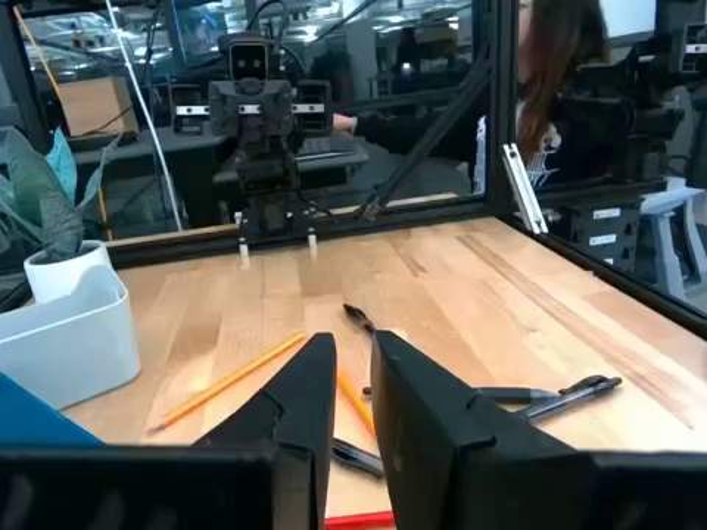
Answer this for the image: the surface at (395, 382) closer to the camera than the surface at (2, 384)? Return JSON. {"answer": true}
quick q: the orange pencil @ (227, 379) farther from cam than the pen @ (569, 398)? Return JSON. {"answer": true}
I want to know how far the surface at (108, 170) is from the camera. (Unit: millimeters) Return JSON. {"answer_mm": 1045}
